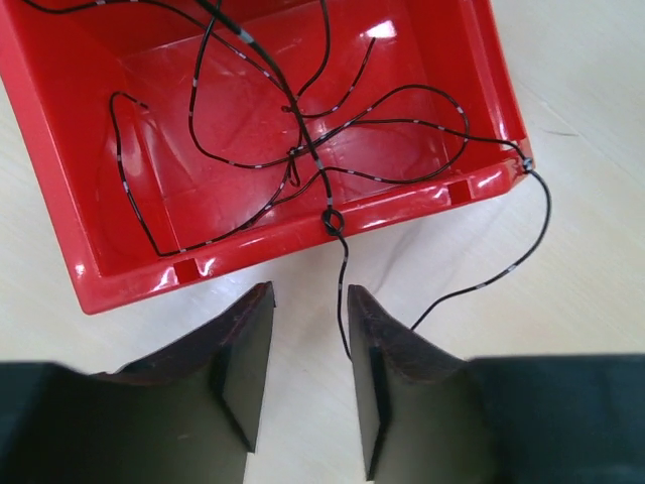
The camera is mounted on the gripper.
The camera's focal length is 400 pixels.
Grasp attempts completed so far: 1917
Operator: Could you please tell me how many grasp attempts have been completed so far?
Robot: 1917 grasp attempts
Operator: What's the z-distance of the red bin at (x=40, y=151) from the camera (centimetres)? Answer in a sentence.
Robot: The distance from the camera to the red bin at (x=40, y=151) is 11.7 centimeters.
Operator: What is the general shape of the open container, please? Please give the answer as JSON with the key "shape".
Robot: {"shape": "rectangular"}
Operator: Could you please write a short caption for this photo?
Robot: Gripper above a container and tangled cord
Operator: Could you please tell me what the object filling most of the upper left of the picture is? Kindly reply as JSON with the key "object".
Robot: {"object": "red plastic bin"}
